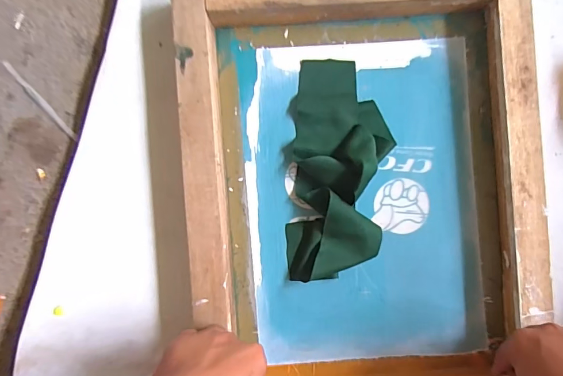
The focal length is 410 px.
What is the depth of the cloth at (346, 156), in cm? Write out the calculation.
Edges: (332, 59), (332, 279)
Actual size ≈ 24.2 cm
Size in the image = 279 - 59 = 220 px
Depth = focal length * actual size / size in the image = 410 * 24.2 / 220 = 45.1 cm
